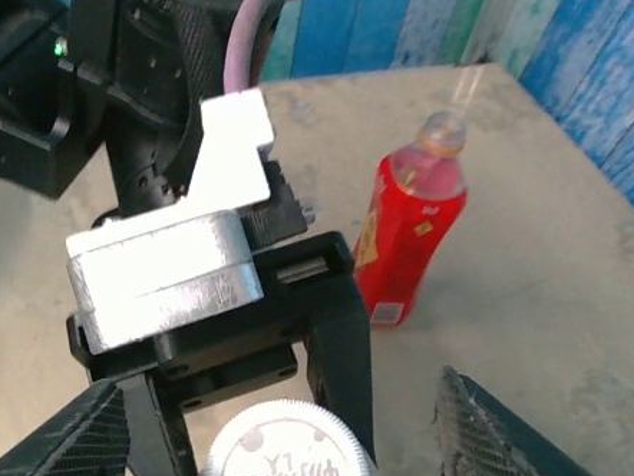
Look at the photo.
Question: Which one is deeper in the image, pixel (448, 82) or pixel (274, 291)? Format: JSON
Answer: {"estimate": "pixel (448, 82)"}

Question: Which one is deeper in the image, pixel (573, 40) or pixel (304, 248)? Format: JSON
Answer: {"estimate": "pixel (573, 40)"}

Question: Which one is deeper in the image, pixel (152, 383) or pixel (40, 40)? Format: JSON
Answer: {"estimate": "pixel (40, 40)"}

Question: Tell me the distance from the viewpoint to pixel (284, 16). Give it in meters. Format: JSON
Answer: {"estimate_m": 0.744}

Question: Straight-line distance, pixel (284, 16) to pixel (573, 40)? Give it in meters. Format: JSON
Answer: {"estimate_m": 0.382}

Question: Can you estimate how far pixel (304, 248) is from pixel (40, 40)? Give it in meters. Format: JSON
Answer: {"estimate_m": 0.140}

